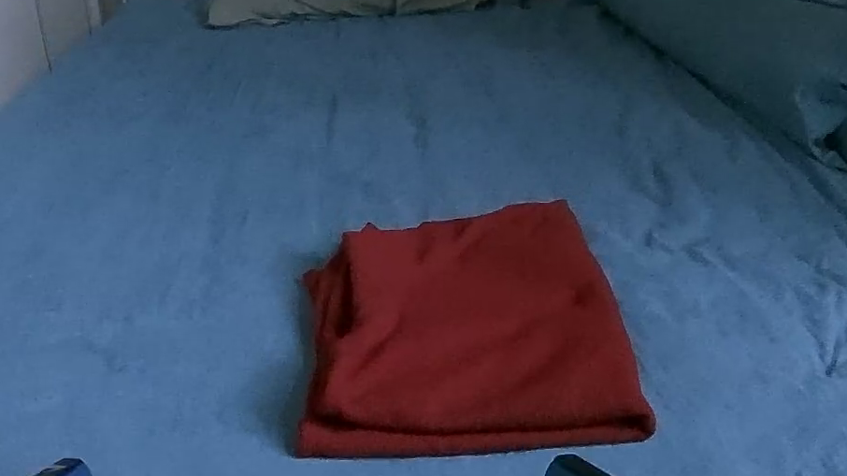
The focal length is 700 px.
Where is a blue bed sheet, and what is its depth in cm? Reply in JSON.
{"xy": [89, 287], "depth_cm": 57.7}
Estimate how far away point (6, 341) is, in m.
0.518
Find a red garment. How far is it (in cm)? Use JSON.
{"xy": [467, 334], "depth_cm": 47.2}
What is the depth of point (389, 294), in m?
0.518
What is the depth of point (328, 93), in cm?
97.2
